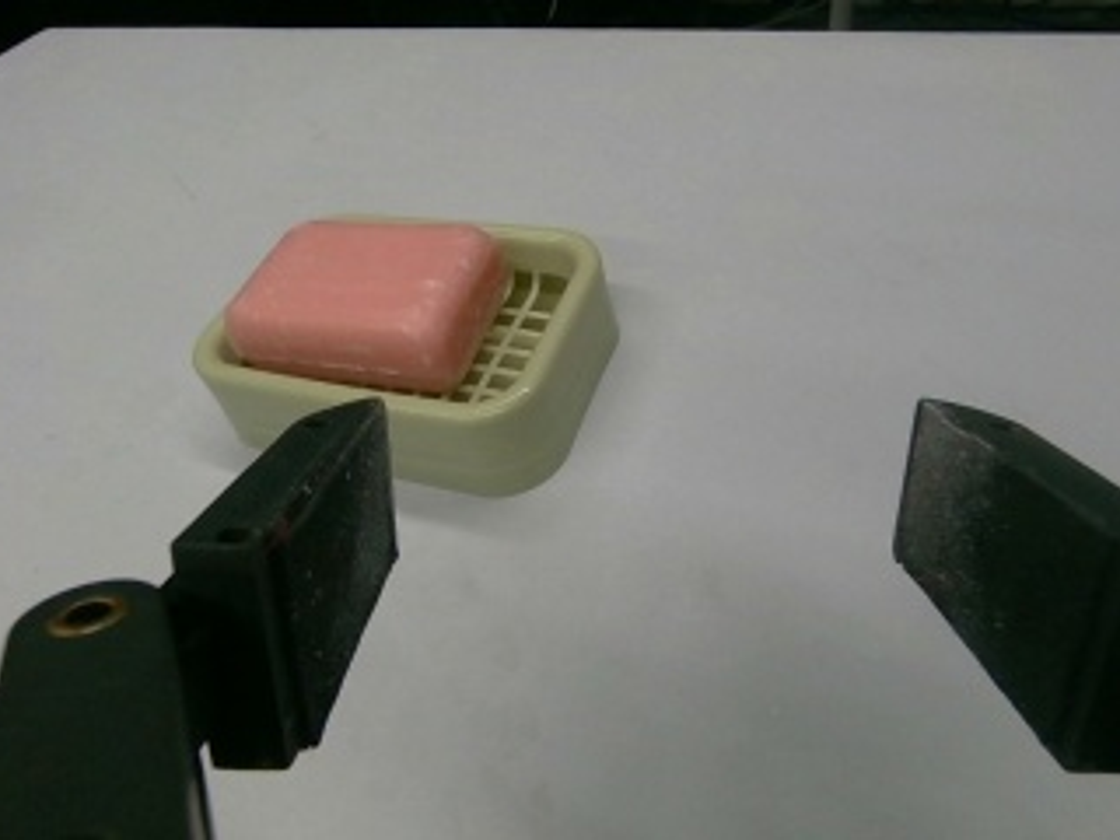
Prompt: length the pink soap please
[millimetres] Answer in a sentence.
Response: It's 81 millimetres long.

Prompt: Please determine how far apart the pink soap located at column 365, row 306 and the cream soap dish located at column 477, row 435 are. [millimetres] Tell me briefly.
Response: Close to 53 millimetres.

